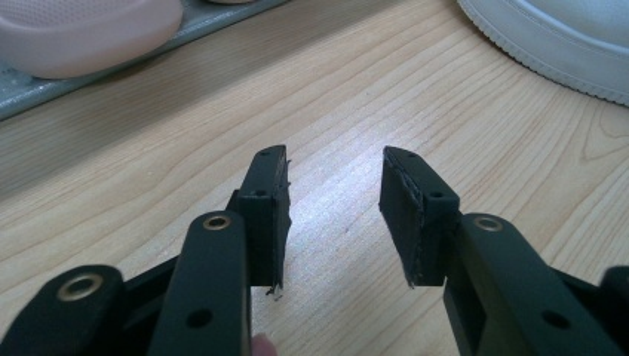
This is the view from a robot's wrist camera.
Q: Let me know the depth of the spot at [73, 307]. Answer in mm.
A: 52
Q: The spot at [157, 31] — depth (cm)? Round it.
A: 16
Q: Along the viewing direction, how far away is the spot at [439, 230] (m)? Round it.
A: 0.08
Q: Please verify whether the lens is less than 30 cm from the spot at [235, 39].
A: Yep
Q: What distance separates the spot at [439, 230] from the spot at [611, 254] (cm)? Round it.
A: 12
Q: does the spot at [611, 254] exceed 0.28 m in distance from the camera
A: Nope
